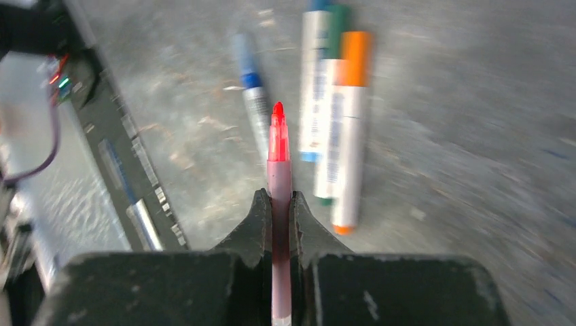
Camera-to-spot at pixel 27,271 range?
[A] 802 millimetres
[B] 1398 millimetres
[A]
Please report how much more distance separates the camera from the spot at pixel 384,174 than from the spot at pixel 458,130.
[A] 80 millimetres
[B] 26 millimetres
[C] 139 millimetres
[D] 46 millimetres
[B]
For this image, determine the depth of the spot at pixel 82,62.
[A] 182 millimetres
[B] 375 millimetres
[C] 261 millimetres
[B]
